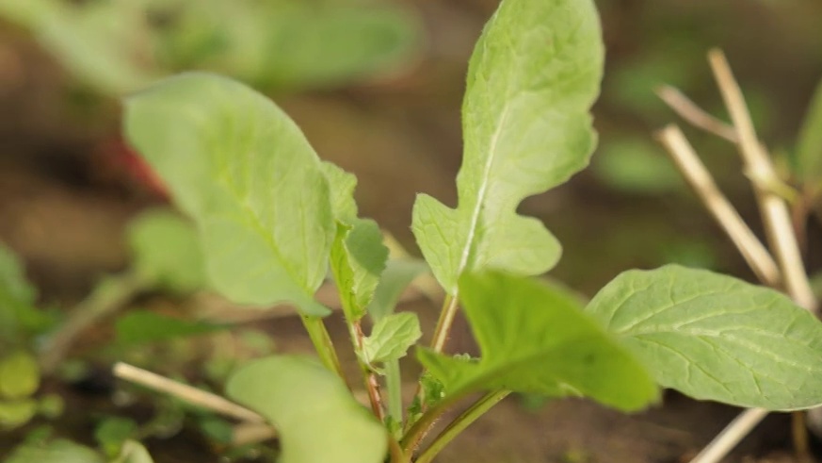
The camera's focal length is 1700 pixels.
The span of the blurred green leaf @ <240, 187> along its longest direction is 4.6 centimeters.
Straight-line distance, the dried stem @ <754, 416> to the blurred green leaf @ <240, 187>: 13.0 centimeters.
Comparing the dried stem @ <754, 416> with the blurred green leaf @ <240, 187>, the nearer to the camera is the blurred green leaf.
